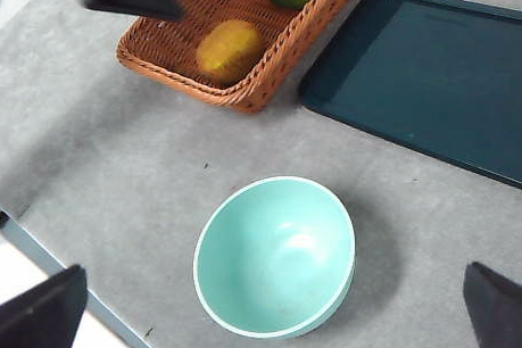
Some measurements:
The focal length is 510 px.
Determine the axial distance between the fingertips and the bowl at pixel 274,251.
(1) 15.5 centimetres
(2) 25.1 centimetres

(2)

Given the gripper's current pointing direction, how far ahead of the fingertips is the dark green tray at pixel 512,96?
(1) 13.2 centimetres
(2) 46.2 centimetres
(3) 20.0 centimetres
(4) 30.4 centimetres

(4)

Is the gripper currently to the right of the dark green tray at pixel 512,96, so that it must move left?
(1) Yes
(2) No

(2)

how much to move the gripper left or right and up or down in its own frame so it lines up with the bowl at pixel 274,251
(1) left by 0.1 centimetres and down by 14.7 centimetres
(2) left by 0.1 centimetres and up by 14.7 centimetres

(1)

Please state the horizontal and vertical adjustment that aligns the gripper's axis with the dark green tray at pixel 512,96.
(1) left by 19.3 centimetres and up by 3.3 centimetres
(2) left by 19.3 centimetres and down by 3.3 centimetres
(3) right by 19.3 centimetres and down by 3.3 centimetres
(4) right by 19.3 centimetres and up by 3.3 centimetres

(3)

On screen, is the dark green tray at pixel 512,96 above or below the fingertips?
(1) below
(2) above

(2)

